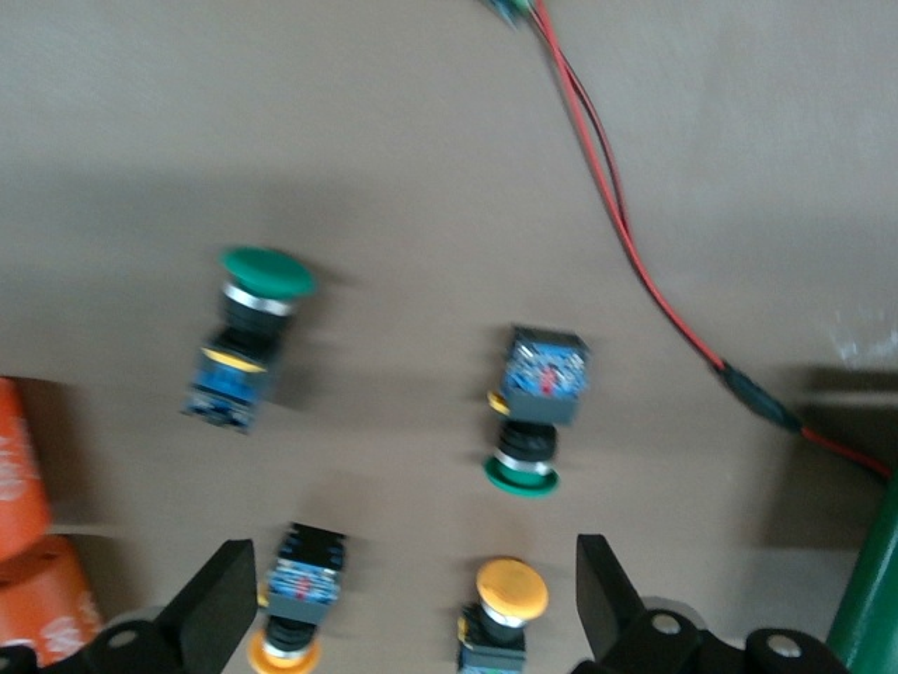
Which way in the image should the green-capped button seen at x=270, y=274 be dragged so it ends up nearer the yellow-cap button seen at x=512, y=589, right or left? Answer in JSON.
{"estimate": "right"}
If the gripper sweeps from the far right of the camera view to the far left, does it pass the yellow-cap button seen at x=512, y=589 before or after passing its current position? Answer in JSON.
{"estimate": "before"}
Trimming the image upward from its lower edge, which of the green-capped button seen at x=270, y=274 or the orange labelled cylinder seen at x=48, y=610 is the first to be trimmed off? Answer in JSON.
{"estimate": "the orange labelled cylinder"}
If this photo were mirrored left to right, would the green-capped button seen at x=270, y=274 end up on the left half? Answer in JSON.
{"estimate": "no"}
